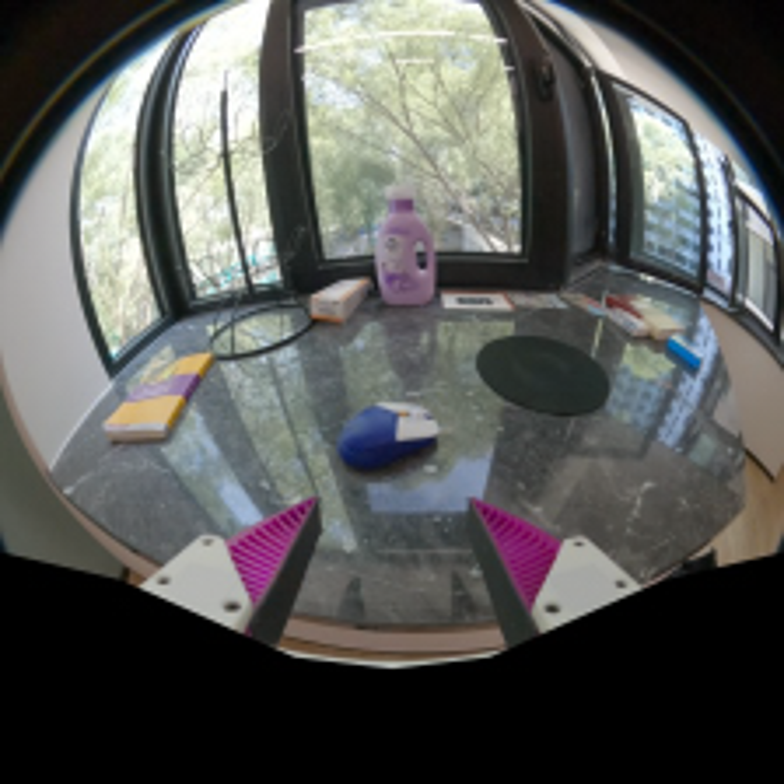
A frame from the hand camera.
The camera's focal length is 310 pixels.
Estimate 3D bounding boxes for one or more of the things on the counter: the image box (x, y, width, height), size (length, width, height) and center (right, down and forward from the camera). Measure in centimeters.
- blue computer mouse: [340, 402, 98, 67], [10.1, 5.0, 4.0], [-0.3, 4.7, 31.2] cm

